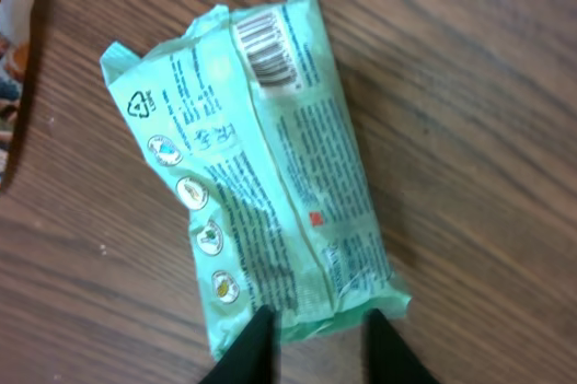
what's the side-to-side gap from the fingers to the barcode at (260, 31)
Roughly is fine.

Left 2cm.

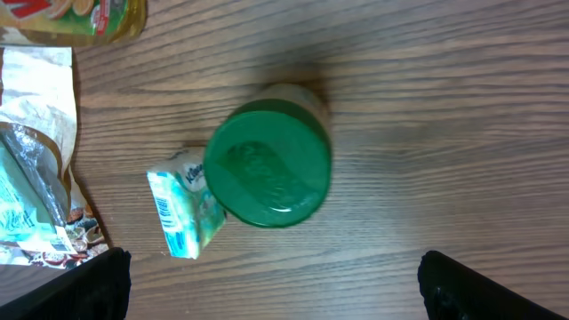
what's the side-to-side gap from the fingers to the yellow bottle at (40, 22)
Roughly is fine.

Left 12cm.

